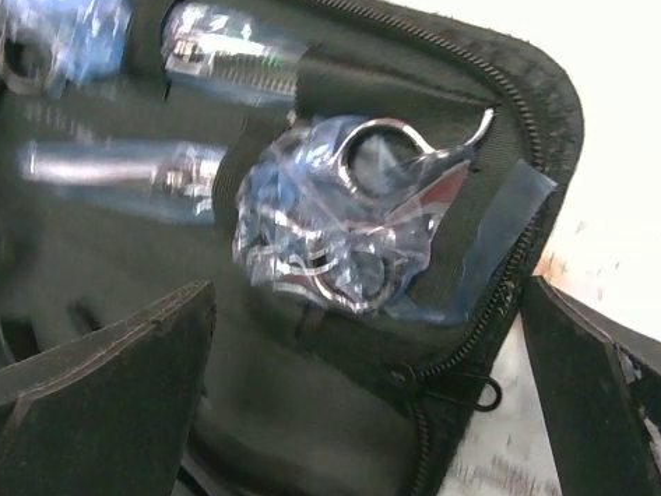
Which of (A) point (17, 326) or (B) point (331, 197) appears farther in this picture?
(A) point (17, 326)

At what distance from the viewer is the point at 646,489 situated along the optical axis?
0.081 m

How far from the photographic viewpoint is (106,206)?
19.8cm

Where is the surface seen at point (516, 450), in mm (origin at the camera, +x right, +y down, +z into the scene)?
(54, 58, 157)

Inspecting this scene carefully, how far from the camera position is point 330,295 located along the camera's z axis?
157mm

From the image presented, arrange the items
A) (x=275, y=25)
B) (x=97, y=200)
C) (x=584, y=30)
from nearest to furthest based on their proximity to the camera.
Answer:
(x=584, y=30), (x=275, y=25), (x=97, y=200)

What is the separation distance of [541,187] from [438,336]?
0.159 feet

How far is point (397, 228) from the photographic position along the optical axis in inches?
5.78

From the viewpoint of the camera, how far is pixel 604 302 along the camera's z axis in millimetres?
141

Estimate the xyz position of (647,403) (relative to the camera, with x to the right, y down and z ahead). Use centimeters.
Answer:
(4.8, 2.4, 8.0)

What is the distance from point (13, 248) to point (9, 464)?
0.168 meters

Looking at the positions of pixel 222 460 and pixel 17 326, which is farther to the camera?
pixel 17 326

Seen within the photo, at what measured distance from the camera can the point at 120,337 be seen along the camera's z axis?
107 mm

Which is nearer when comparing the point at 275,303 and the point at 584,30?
the point at 584,30

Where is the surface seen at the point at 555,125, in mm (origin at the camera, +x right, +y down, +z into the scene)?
(58, -32, 136)

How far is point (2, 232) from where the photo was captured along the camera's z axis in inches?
8.54

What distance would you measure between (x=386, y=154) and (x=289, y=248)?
0.128 feet

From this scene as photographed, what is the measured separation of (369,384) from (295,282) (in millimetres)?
37

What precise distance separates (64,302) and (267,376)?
8.6 centimetres

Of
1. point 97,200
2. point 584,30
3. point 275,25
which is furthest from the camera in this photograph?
point 97,200

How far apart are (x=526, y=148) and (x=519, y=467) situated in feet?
0.300

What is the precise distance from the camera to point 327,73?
154 mm

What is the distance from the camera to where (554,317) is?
0.406ft
